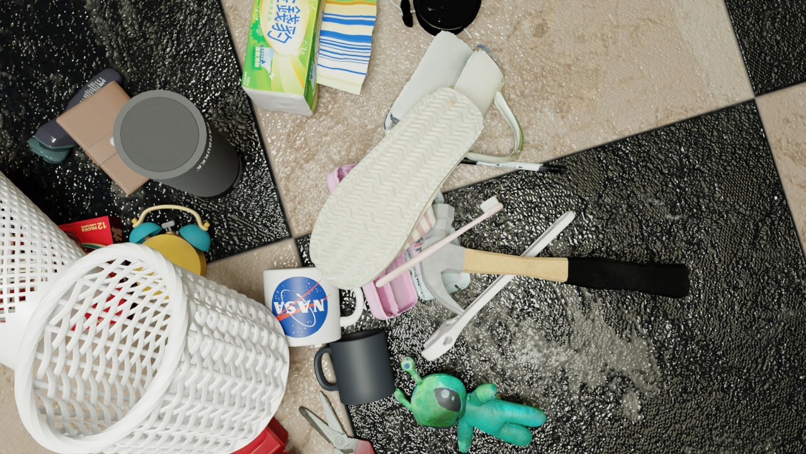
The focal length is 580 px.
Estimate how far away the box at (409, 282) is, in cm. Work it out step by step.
Edge pixels: (345, 164), (398, 316)
Real span parallel to the image plane ~ 20.9 cm
Apparent span = sqrt((398 - 345)**2 + (316 - 164)**2) = 161 px
Depth = focal length * real span / apparent span = 580 * 20.9 / 161 = 75.3 cm
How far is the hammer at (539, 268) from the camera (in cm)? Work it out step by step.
Edge pixels: (420, 272), (686, 294)
Real span parallel to the image plane ~ 32.9 cm
Apparent span = sqrt((686 - 420)**2 + (294 - 272)**2) = 267 px
Depth = focal length * real span / apparent span = 580 * 32.9 / 267 = 71.5 cm
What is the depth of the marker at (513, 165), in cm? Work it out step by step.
Edge pixels: (461, 160), (566, 169)
Real span parallel to the image plane ~ 14.2 cm
Apparent span = sqrt((566 - 461)**2 + (169 - 160)**2) = 105 px
Depth = focal length * real span / apparent span = 580 * 14.2 / 105 = 78.4 cm
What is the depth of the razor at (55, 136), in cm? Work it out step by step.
Edge pixels: (114, 69), (40, 157)
Real span parallel to the image plane ~ 14.5 cm
Apparent span = sqrt((114 - 40)**2 + (157 - 69)**2) = 115 px
Depth = focal length * real span / apparent span = 580 * 14.5 / 115 = 73.1 cm
